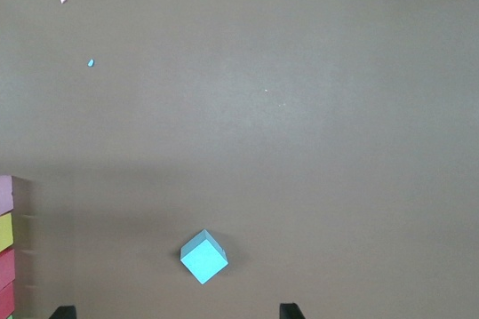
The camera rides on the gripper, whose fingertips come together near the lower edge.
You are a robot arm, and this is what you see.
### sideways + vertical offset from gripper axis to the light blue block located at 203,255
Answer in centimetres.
right: 2cm, down: 11cm

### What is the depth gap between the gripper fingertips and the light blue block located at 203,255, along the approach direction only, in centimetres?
41cm

